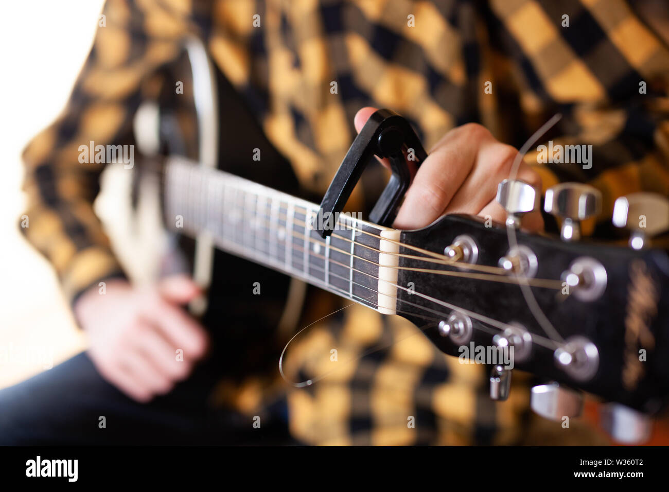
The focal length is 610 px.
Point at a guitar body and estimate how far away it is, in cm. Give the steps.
Position in the image: (180, 248)
Endpoints: (164, 69), (250, 371)
Span in pixels = √((250 - 164)² + (371 - 69)²) = 314 px
Actual span ≈ 29.9 cm
Depth = focal length × actual span / span in pixels = 610 × 29.9 / 314 = 58.1 cm
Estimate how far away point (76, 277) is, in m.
0.56
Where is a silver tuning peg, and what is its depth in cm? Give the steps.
Position in the image: (572, 206)
Endpoints: (562, 239), (580, 182)
Span in pixels = √((580 - 562)² + (239 - 182)²) = 60 px
Actual span ≈ 2.5 cm
Depth = focal length × actual span / span in pixels = 610 × 2.5 / 60 = 25.4 cm
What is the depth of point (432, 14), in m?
0.46
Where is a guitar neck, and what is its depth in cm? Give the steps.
Position in the image: (283, 233)
Endpoints: (164, 183), (395, 280)
Span in pixels = √((395 - 164)² + (280 - 183)²) = 251 px
Actual span ≈ 17.9 cm
Depth = focal length × actual span / span in pixels = 610 × 17.9 / 251 = 43.5 cm
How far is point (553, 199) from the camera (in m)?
0.26
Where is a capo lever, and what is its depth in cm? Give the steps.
Position in the image: (361, 155)
Endpoints: (323, 236), (407, 121)
Span in pixels = √((407 - 323)² + (236 - 121)²) = 142 px
Actual span ≈ 7.5 cm
Depth = focal length × actual span / span in pixels = 610 × 7.5 / 142 = 32.2 cm
